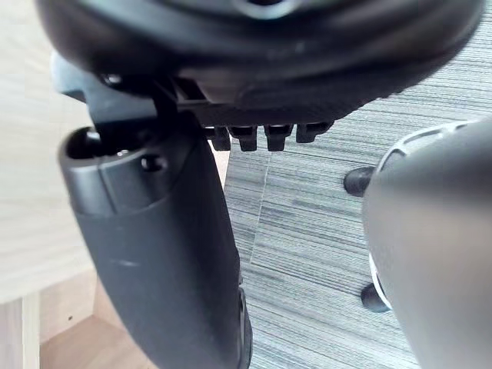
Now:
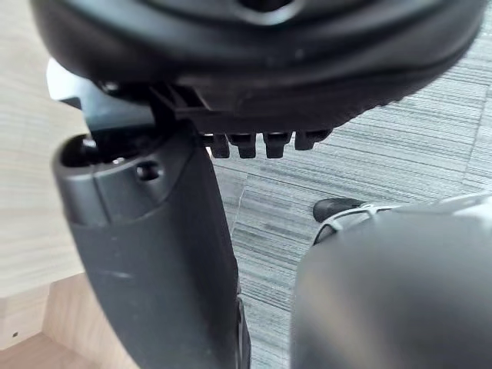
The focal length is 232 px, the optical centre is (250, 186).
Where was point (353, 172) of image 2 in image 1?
[386, 137]
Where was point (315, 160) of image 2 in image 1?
[343, 127]
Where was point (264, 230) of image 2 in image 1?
[292, 206]
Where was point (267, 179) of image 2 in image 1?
[292, 153]
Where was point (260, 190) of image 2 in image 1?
[285, 165]
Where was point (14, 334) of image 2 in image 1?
[70, 318]
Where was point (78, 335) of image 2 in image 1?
hidden
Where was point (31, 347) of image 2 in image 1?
[84, 328]
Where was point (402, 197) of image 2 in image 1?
hidden
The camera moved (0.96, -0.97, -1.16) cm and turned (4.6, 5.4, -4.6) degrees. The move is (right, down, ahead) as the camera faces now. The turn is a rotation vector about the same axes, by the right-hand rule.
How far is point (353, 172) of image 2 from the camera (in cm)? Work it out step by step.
Match in image 1: (386, 137)
Lens distortion: small
With the camera's turn undone = (386, 137) rotated by (-4.6, -5.4, 4.6) degrees = (359, 168)
Disparity in x = 359 - 353 = 6 px, too small to triangulate
Depth ≈ 56.5 cm
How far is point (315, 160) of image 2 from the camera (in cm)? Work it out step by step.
Match in image 1: (343, 127)
Lens distortion: small
With the camera's turn undone = (343, 127) rotated by (-4.6, -5.4, 4.6) degrees = (321, 154)
Disparity in x = 321 - 315 = 6 px, too small to triangulate
Depth ≈ 58.6 cm
